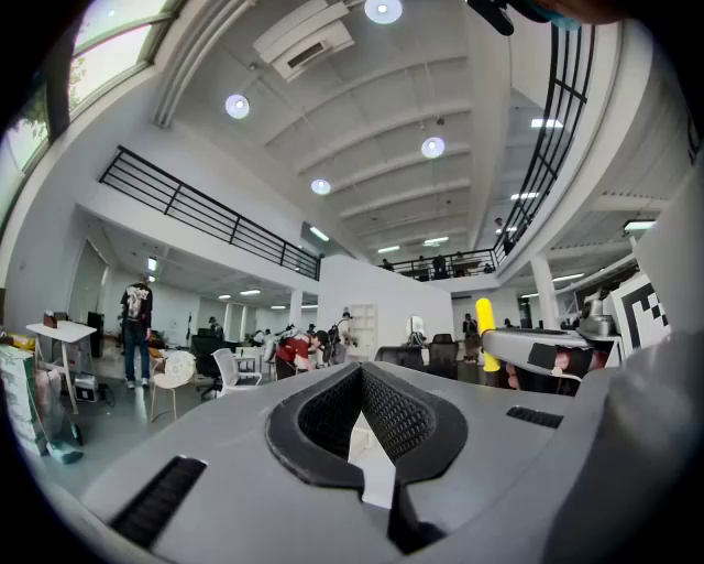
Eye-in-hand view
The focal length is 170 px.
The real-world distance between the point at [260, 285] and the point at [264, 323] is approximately 3.87 metres.
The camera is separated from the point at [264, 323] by 7.58 metres.
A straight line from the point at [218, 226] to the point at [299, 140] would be 3.20 metres long.
